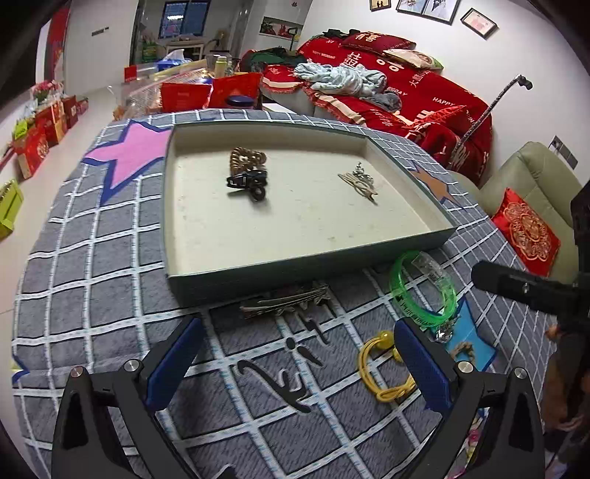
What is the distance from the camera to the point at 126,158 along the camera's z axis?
201 mm

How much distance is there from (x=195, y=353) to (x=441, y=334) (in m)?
0.18

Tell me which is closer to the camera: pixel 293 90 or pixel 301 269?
pixel 301 269

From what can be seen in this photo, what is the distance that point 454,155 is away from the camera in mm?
768

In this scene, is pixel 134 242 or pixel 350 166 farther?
pixel 350 166

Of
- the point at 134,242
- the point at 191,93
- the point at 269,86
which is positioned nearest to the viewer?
the point at 134,242

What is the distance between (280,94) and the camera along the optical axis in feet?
5.45

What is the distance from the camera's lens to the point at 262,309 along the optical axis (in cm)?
13.6

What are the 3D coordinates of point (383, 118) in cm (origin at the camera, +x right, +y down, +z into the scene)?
(48.1, -75.2, 105.4)

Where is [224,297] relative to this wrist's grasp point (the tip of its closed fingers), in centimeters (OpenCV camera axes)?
(-4.5, -0.7, 0.4)

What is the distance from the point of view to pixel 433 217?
0.25m

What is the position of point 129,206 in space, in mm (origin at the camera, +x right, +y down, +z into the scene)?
(-150, -41, 161)

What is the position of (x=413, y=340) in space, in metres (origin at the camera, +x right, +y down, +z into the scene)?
(0.051, 0.039, 0.085)

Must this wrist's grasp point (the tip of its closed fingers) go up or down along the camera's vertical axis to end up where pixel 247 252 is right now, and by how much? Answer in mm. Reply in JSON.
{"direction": "up", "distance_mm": 34}

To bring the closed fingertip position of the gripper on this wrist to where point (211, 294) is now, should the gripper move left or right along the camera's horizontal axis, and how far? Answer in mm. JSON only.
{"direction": "left", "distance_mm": 50}

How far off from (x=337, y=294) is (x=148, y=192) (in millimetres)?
192

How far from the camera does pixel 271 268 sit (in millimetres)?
127

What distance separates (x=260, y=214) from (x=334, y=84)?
1480 millimetres

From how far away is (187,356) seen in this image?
3.47 inches

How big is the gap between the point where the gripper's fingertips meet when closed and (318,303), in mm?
28

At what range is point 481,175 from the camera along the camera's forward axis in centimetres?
113.1

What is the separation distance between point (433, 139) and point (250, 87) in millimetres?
778

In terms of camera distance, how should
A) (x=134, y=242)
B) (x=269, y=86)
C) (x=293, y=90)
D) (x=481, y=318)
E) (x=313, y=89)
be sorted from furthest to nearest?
(x=269, y=86)
(x=293, y=90)
(x=313, y=89)
(x=481, y=318)
(x=134, y=242)

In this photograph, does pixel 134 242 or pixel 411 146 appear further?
pixel 411 146

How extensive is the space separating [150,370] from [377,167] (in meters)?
0.36

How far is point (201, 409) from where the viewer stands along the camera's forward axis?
3.61 inches

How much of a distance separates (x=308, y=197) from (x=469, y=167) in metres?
1.40
